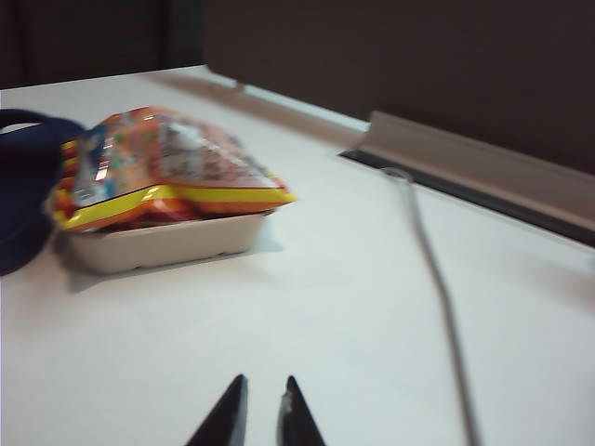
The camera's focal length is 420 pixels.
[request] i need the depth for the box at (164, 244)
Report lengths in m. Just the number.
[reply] 0.342
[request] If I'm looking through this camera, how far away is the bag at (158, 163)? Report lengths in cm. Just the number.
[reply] 33.0
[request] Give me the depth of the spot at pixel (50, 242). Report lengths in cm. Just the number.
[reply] 37.0
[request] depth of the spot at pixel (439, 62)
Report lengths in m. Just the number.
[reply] 0.630
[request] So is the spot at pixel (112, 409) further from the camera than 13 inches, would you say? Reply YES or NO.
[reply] NO.
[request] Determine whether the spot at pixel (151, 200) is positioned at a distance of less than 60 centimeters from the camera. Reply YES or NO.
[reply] YES.
